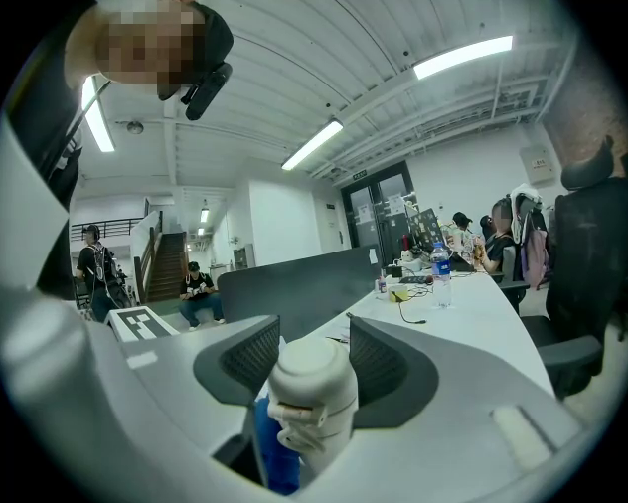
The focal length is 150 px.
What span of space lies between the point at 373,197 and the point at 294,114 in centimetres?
268.3

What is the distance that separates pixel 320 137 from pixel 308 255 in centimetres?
208.1

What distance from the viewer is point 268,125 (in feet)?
5.80

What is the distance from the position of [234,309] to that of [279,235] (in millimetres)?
2420

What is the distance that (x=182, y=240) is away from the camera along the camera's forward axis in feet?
14.66

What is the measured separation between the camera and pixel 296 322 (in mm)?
419

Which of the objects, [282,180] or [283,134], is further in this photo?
[282,180]

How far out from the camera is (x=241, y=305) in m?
0.32

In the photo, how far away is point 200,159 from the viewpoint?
6.706 feet

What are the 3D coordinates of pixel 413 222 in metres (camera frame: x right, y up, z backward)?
(0.751, 0.215, -0.993)

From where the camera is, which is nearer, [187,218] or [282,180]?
[282,180]

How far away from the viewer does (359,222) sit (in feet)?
12.93

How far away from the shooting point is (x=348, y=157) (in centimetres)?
267.7

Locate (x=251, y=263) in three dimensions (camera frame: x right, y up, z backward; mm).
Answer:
(-1041, -213, -2425)

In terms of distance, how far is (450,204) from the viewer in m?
2.24

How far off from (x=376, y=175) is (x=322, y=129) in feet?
8.00

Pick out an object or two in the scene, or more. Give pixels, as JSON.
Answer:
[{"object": "water bottle", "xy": [441, 261]}, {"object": "container", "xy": [310, 394]}]

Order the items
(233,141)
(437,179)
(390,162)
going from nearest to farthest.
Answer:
(233,141) → (437,179) → (390,162)
